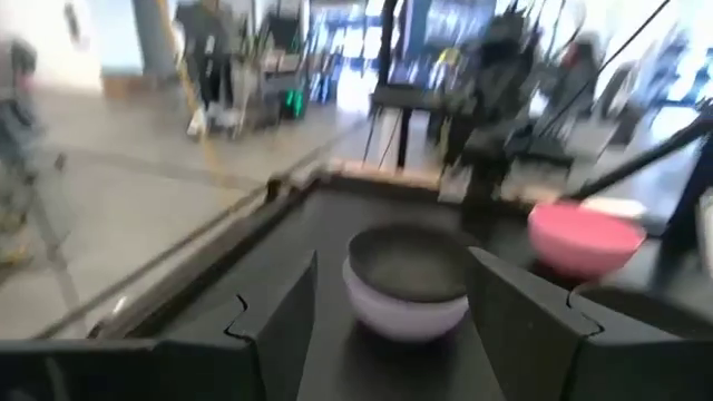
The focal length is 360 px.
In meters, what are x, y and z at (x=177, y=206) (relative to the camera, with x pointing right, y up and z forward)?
(-1.375, -0.019, 2.717)

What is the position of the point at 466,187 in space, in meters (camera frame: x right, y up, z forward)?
(0.228, 0.035, 0.769)

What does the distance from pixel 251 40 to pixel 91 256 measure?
341.2cm

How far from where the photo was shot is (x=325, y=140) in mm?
4452

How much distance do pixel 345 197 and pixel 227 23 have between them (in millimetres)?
4436

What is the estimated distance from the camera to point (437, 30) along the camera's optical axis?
1.26m

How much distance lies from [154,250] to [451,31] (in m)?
2.02

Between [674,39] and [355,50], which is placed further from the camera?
[355,50]

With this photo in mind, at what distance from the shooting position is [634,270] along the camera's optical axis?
571 millimetres

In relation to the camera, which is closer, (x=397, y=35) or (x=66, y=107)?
(x=397, y=35)

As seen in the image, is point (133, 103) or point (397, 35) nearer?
point (397, 35)

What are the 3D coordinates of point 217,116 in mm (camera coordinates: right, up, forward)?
(-1749, 1084, 4441)

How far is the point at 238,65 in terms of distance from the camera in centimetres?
449.4

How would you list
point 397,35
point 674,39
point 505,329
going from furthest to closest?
point 674,39 > point 397,35 > point 505,329

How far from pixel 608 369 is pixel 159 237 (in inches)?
102.32

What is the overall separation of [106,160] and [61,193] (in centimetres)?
78.6

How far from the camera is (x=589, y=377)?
57 mm

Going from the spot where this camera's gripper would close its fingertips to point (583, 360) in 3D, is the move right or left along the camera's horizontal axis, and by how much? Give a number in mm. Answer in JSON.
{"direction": "right", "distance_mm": 26}

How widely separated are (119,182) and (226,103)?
191.0cm

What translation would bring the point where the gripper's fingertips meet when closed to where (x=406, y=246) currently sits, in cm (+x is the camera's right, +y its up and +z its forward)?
(5.1, -3.7, 36.1)

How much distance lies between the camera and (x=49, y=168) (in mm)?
2999

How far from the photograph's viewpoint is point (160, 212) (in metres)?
2.61

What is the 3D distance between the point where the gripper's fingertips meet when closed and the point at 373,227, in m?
0.35

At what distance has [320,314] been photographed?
448mm

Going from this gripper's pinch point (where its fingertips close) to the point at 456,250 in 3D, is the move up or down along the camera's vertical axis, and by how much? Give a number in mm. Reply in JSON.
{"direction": "down", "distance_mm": 38}

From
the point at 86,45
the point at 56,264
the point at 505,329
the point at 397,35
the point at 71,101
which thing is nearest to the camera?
the point at 505,329

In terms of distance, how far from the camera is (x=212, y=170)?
11.228ft
